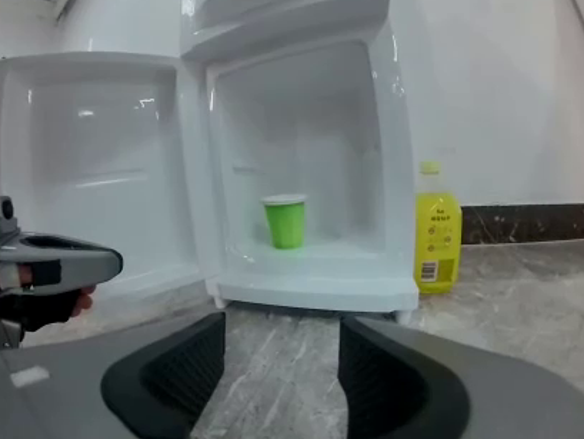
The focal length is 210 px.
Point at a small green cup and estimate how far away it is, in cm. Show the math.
Position in the image: (284, 220)
Edge pixels: (267, 222), (304, 222)
Size in the image = 304 − 267 = 37 px
Real size ≈ 5.8 cm
Depth = focal length × real size ÷ size in the image = 210 × 5.8 ÷ 37 = 32.9 cm
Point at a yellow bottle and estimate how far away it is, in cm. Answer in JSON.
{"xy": [437, 242], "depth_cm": 26.5}
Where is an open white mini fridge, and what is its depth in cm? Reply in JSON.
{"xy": [301, 96], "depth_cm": 39.4}
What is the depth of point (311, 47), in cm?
24.9
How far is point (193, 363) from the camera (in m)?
0.068
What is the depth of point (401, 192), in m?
0.240
